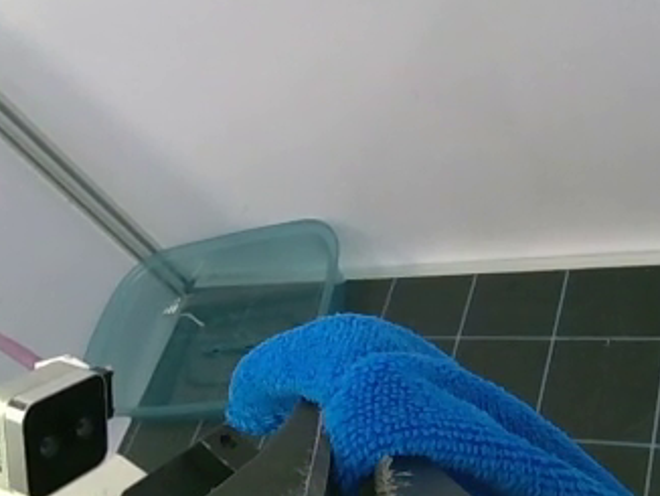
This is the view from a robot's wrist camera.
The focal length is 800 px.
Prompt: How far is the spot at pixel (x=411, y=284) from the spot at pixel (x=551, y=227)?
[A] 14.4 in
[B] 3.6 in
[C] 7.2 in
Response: [C]

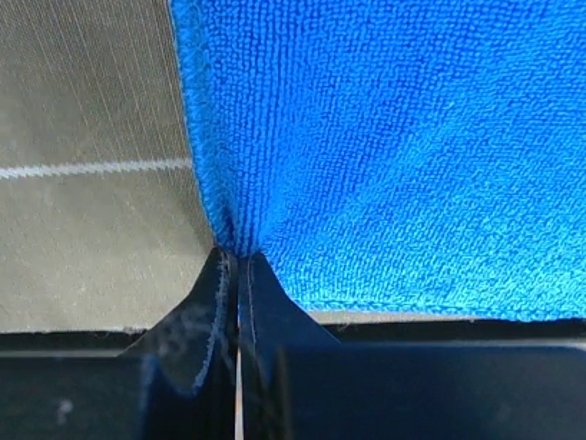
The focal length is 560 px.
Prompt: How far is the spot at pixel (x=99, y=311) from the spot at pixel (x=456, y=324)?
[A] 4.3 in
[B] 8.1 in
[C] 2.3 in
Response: [A]

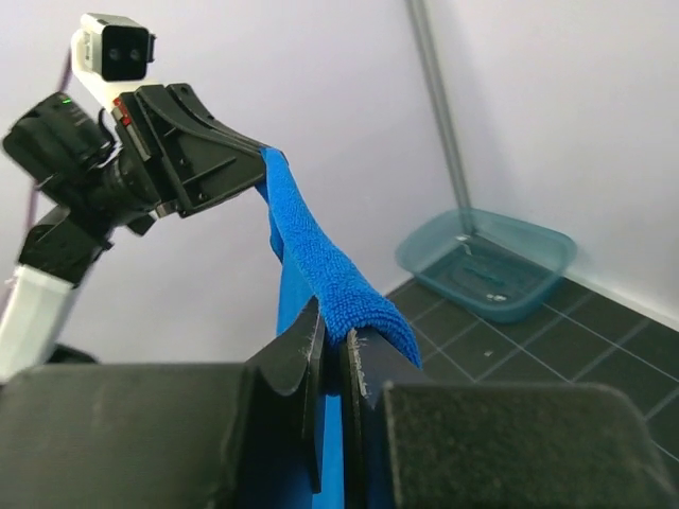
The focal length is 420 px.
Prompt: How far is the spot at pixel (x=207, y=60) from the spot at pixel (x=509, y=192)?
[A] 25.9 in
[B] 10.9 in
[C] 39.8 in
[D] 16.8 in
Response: [A]

